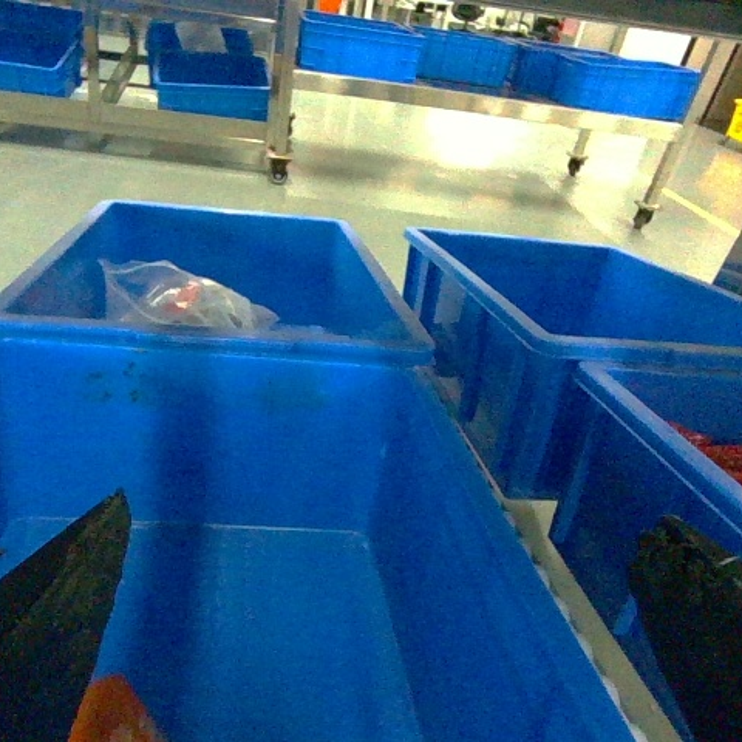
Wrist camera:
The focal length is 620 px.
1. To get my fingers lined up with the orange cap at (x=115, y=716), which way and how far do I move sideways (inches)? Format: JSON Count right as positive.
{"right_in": -4.5}
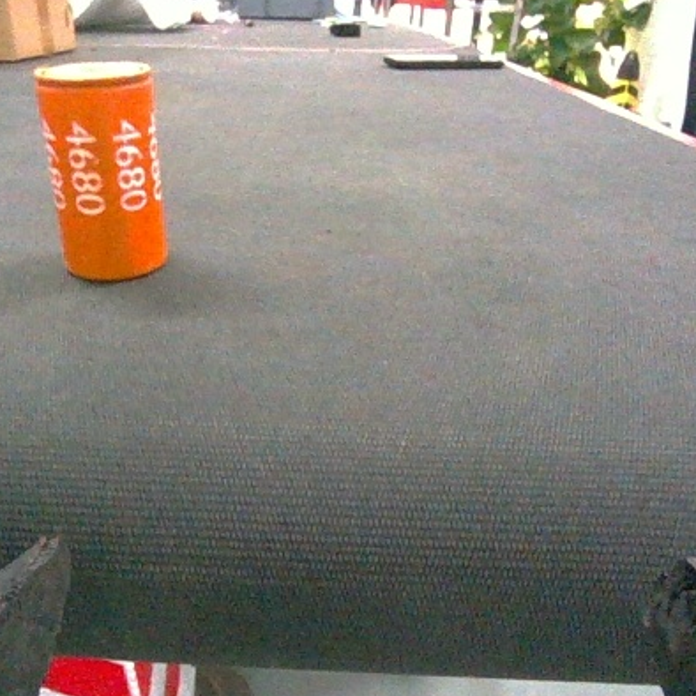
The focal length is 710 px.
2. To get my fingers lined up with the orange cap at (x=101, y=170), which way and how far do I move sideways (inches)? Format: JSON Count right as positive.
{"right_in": -3.2}
